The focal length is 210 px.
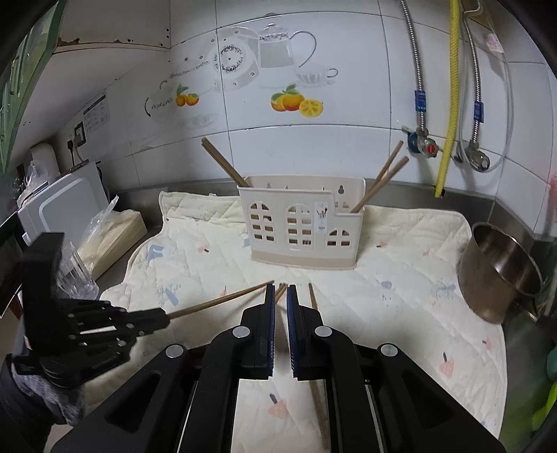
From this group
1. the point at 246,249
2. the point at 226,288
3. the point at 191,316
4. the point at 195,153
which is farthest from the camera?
the point at 195,153

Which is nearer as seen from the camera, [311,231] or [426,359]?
[426,359]

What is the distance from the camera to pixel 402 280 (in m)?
0.311

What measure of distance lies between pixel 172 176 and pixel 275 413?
1.812 feet

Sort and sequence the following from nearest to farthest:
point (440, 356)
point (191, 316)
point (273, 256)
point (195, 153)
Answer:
point (440, 356), point (191, 316), point (273, 256), point (195, 153)

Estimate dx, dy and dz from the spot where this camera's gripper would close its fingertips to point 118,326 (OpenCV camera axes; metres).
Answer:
(-0.146, 0.045, 0.013)

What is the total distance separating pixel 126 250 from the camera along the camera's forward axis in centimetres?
47.3

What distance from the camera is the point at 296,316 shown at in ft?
0.302

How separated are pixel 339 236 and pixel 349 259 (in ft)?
0.168

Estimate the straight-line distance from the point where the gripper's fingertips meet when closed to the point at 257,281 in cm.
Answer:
22.7

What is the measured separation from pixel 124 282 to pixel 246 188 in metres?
0.328

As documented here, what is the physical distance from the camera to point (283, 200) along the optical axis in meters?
0.305

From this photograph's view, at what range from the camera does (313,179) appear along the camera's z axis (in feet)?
1.124

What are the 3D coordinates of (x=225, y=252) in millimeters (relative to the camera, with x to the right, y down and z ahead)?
(-104, 32, 421)

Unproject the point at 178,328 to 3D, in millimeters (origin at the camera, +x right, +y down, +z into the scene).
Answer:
(-149, 137, 275)

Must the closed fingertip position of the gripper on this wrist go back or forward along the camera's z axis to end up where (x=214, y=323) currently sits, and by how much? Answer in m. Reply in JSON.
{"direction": "forward", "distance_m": 0.154}

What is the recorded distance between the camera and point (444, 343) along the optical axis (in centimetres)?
19.9

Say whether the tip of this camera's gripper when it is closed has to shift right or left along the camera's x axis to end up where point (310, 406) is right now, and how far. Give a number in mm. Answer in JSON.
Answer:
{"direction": "right", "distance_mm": 34}

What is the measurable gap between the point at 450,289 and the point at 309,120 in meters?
0.403

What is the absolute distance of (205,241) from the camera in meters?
0.455

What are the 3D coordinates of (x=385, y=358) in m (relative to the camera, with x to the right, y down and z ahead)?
(0.038, 0.043, 0.060)

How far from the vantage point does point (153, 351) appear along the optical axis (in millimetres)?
237

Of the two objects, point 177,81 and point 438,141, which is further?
point 177,81

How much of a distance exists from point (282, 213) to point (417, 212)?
0.949 ft

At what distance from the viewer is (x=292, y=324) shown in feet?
0.291

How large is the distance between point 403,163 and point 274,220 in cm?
20.6
